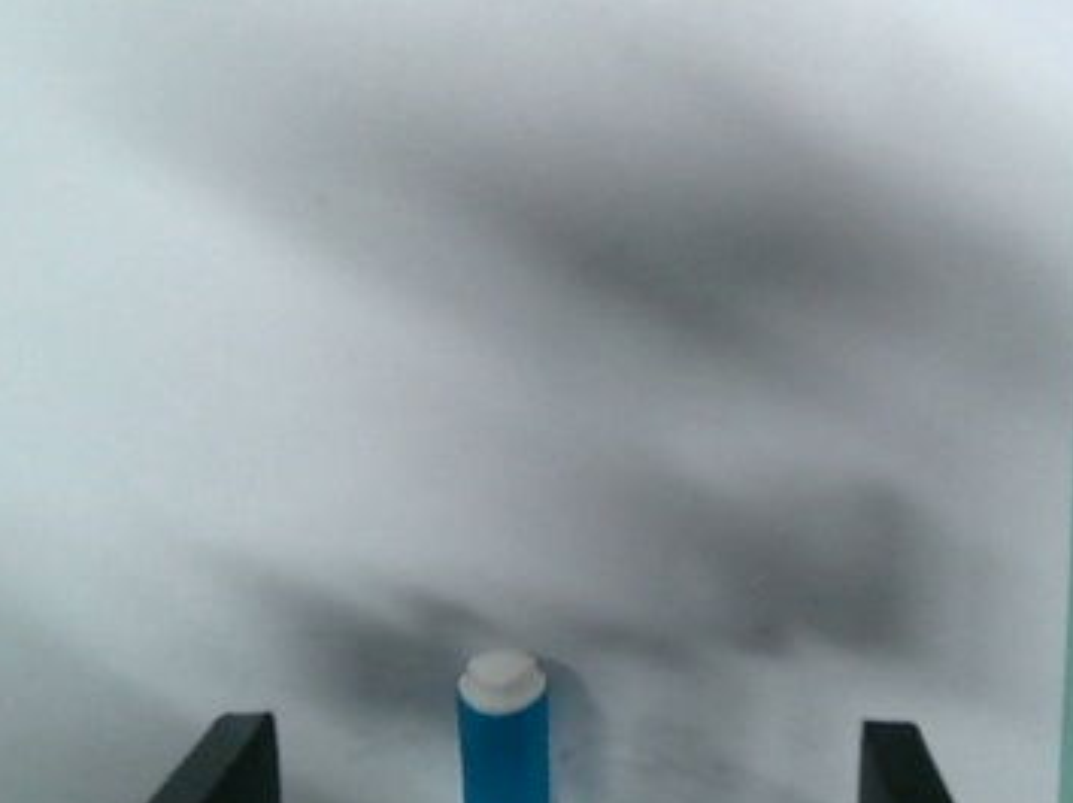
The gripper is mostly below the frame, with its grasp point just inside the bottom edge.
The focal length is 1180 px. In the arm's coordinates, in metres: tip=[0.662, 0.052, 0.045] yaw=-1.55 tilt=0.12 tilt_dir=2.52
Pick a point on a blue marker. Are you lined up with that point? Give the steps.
Blue marker: pixel (504, 689)
Where the gripper would land: (610, 619)
Gap right in the picture ~ -0.018 m
Gap up in the picture ~ -0.010 m
Picture right, in the arm's axes = (cos(yaw), sin(yaw)) = (cos(-1.55), sin(-1.55)) = (0.021, -1.000)
Picture up, in the arm's axes = (-sin(yaw), cos(yaw)) = (1.000, 0.021)
Move = gap right * picture right + gap up * picture up = -0.018 * (0.021, -1.000) + (-0.010) * (1.000, 0.021) = (-0.010, 0.018) m
Goal = tip + move = (0.662, 0.052) + (-0.010, 0.018) = (0.652, 0.070) m
Distance to move = sqrt((-0.010)**2 + 0.018**2) = 0.021 m
Lined up (within 0.02 m)? 0.021 >= 0.02, so no
